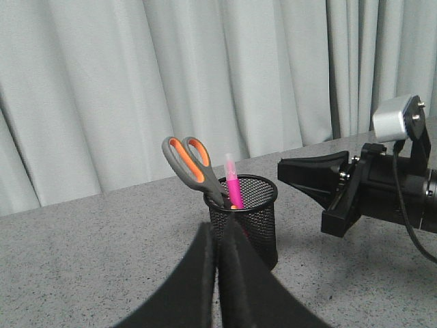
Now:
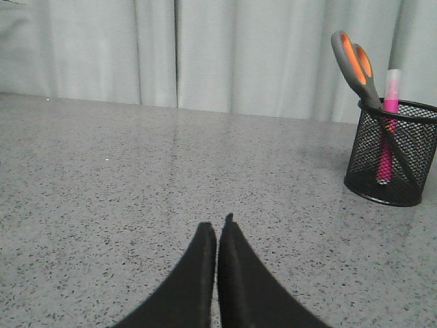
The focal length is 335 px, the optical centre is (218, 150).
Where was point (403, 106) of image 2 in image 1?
[243, 179]
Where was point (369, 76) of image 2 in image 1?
[207, 165]
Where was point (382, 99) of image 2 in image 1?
[225, 179]
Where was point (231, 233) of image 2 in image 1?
on the gripper
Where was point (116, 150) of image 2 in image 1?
out of view
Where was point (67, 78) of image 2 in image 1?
out of view
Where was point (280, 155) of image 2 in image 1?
[155, 244]
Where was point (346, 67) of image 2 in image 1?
[182, 172]
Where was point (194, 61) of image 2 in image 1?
[43, 157]
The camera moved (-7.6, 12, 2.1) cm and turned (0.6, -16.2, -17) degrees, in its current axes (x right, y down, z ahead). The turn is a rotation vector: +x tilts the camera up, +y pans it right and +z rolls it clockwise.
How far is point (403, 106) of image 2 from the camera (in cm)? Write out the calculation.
Same point in image 1: (243, 179)
Lens distortion: small
With the camera's turn undone = (243, 179) rotated by (-0.6, 16.2, 17) degrees = (331, 205)
Shift in y = 205 - 106 = 99 px
Pixels from centre = 205 - 150 = 55 px
Depth = (focal length · move down - pixels from centre · move ahead) / shift = (335 · 12 - 55 · 2.1) / 99 = (4020 - 115.5) / 99 = 3904.5 / 99 = 39.4 cm
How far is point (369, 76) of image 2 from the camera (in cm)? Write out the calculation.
Same point in image 1: (207, 165)
Lens distortion: small
With the camera's turn undone = (207, 165) rotated by (-0.6, 16.2, 17) degrees = (297, 179)
Shift in y = 179 - 76 = 103 px
Pixels from centre = 179 - 150 = 29 px
Depth = (focal length · move down - pixels from centre · move ahead) / shift = (335 · 12 - 29 · 2.1) / 103 = (4020 - 60.9) / 103 = 3959.1 / 103 = 38.4 cm
